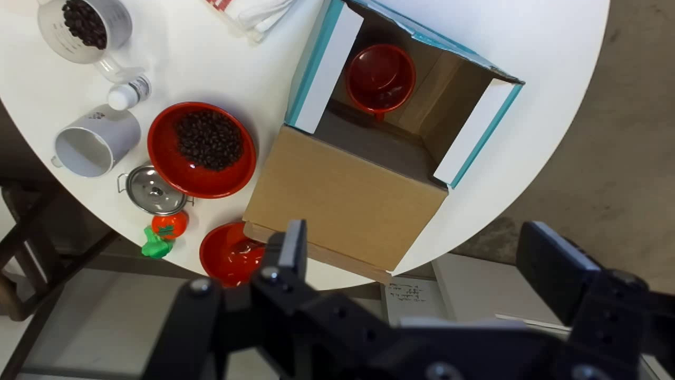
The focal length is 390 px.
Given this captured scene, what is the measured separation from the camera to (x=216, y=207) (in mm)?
721

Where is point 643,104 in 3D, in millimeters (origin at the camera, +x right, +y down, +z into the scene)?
(1173, -334, 1493)

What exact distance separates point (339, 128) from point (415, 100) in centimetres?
15.9

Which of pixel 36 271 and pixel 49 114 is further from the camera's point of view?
pixel 36 271

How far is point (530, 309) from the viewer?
1.763m

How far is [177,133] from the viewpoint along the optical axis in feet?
2.026

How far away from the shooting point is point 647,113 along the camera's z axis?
1.511m

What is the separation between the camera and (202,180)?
643mm

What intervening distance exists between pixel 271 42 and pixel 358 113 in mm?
166

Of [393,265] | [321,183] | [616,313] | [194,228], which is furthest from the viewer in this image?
[194,228]

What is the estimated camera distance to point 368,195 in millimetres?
520

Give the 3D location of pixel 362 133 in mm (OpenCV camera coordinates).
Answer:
(34, -82, 551)

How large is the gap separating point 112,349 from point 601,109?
6.826 ft

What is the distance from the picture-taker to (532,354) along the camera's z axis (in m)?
0.088

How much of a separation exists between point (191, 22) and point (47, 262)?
3.488 ft

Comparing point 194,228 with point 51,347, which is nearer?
point 194,228

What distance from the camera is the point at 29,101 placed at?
619mm

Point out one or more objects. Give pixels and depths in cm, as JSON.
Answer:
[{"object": "round glossy red cup", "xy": [381, 78], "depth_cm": 58.7}, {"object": "wide red bowl", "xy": [203, 182], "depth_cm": 64.1}]
